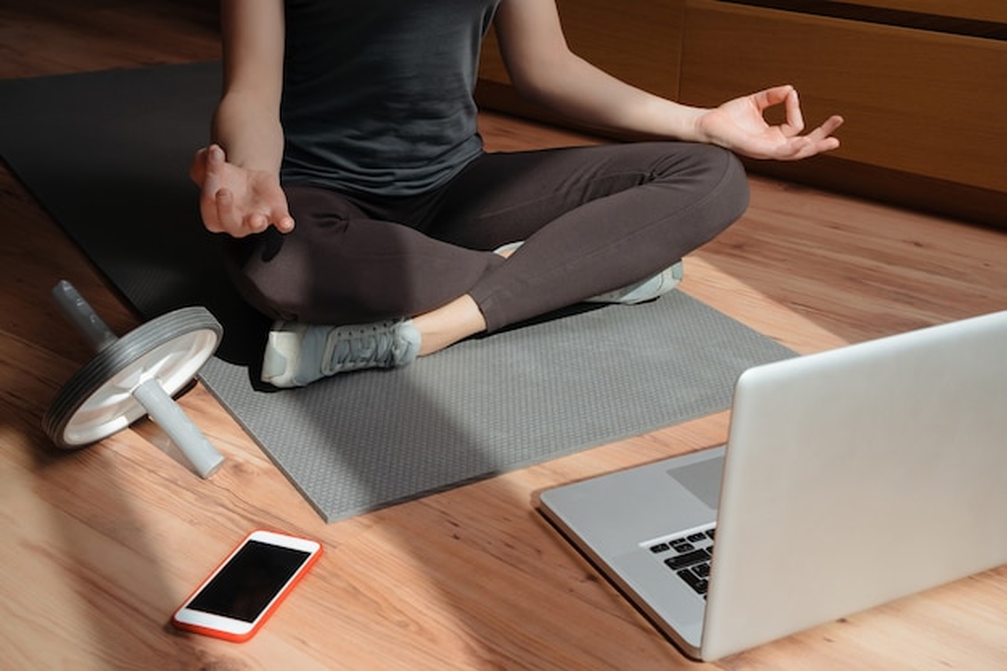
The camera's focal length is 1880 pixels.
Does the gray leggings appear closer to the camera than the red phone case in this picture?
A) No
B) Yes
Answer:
A) No
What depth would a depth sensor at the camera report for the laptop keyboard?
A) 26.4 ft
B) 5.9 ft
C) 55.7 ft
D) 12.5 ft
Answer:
B) 5.9 ft
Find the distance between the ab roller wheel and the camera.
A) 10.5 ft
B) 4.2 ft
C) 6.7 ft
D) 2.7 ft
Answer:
C) 6.7 ft
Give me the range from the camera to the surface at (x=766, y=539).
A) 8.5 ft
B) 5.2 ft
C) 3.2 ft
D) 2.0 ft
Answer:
B) 5.2 ft
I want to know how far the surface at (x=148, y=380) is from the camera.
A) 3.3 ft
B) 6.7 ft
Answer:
B) 6.7 ft
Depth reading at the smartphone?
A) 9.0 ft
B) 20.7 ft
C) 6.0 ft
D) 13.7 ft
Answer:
C) 6.0 ft
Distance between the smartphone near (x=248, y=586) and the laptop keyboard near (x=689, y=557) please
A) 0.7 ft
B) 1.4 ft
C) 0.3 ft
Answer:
B) 1.4 ft
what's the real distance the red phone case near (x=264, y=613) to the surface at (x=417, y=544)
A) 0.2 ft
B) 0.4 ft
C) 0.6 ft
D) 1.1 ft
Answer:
C) 0.6 ft
